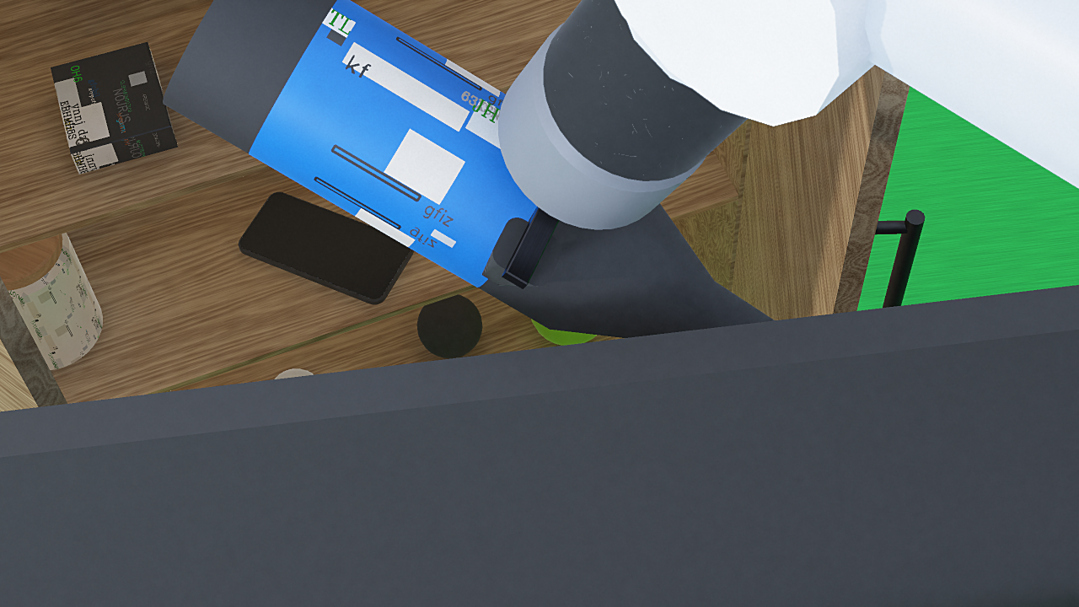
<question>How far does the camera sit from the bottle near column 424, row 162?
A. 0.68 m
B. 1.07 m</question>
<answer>A</answer>
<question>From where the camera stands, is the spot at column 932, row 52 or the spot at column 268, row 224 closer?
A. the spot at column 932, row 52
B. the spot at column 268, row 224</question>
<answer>A</answer>
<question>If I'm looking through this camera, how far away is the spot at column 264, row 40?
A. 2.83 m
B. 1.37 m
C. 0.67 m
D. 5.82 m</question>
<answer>C</answer>
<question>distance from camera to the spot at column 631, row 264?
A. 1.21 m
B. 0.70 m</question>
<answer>B</answer>
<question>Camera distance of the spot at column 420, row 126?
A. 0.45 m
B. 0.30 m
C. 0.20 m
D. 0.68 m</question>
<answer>D</answer>
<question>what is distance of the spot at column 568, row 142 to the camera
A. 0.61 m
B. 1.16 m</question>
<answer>A</answer>
